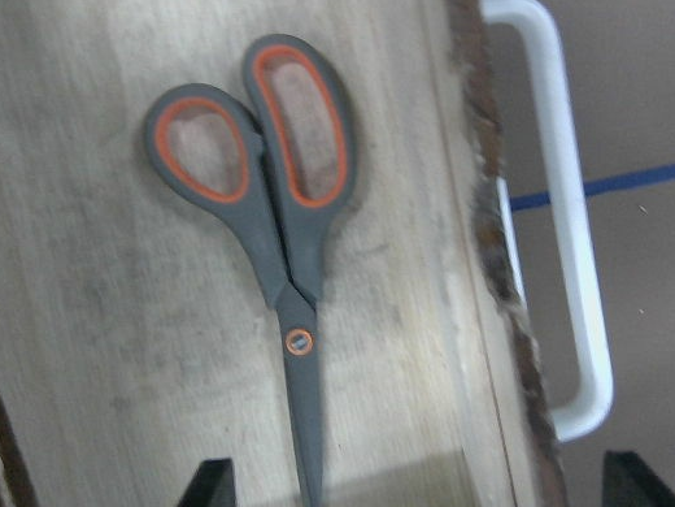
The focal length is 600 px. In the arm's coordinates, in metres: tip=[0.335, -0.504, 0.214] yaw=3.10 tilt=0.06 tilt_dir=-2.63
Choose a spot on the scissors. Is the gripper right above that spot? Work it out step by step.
Scissors: at (279, 207)
Going straight down, the gripper lands at: (388, 371)
Gap right in the picture ≈ -0.043 m
Gap up in the picture ≈ 0.070 m
Picture right, in the arm's axes = (cos(yaw), sin(yaw)) = (cos(3.10), sin(3.10)) = (-0.999, 0.042)
Picture up, in the arm's axes = (-sin(yaw), cos(yaw)) = (-0.042, -0.999)
Move = gap right * picture right + gap up * picture up = -0.043 * (-0.999, 0.042) + 0.070 * (-0.042, -0.999) = (0.040, -0.072) m
Goal = tip + move = (0.335, -0.504) + (0.040, -0.072) = (0.375, -0.576) m
Length of the move = sqrt(0.040^2 + (-0.072)^2) = 0.082 m
Lined up (within 0.02 m)? 0.082 >= 0.02, so no
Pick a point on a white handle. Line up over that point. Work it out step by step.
White handle: at (521, 12)
Going straight down, the gripper lands at: (388, 371)
Gap right in the picture ≈ 0.045 m
Gap up in the picture ≈ 0.135 m
Picture right, in the arm's axes = (cos(yaw), sin(yaw)) = (cos(3.10), sin(3.10)) = (-0.999, 0.042)
Picture up, in the arm's axes = (-sin(yaw), cos(yaw)) = (-0.042, -0.999)
Move = gap right * picture right + gap up * picture up = 0.045 * (-0.999, 0.042) + 0.135 * (-0.042, -0.999) = (-0.051, -0.133) m
Goal = tip + move = (0.335, -0.504) + (-0.051, -0.133) = (0.284, -0.637) m
Length of the move = sqrt((-0.051)^2 + (-0.133)^2) = 0.142 m
Lined up before moving (within 0.02 m)? 0.142 >= 0.02, so no
